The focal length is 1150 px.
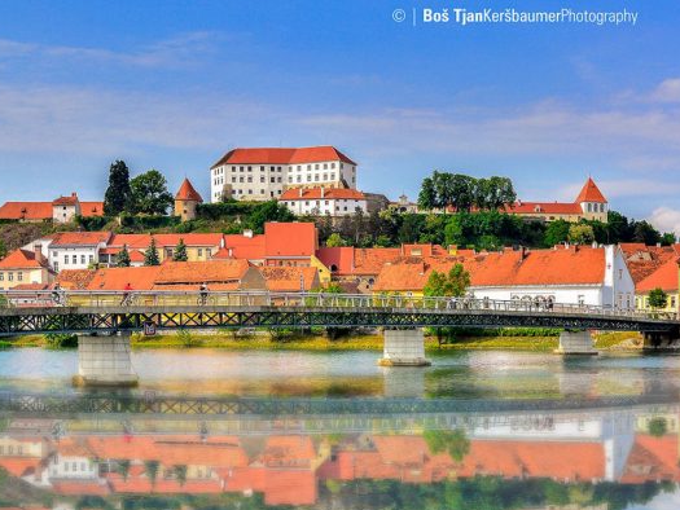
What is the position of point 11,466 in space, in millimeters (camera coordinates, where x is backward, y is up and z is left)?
(-25590, -4639, 7168)

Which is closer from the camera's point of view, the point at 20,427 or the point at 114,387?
the point at 20,427

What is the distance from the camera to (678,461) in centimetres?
2486

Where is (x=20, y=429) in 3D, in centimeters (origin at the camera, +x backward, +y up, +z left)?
(-3338, -498, 909)

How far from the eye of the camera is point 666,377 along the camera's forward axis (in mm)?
53590

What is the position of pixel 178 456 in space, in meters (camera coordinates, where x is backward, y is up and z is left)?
(-26.94, -4.69, 3.75)

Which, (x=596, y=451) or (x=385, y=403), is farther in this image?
(x=385, y=403)

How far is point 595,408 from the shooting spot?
38.3 m

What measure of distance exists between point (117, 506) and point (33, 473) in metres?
5.01

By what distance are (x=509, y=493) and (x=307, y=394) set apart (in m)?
25.3

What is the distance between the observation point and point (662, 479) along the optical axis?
73.3 ft

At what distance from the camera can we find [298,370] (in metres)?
61.9

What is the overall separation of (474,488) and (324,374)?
1462 inches

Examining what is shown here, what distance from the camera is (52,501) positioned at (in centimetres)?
2090

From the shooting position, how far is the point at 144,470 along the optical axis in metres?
24.7

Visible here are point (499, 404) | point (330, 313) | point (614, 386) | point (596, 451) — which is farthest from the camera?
point (330, 313)

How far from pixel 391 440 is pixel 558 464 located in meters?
5.68

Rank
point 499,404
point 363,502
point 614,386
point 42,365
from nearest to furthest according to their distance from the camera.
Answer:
1. point 363,502
2. point 499,404
3. point 614,386
4. point 42,365

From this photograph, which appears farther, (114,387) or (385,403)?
(114,387)

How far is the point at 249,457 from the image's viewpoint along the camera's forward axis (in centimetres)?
2653

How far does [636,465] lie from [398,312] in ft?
124

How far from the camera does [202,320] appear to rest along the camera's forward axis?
62276mm

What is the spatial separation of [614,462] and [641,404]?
15.3 metres
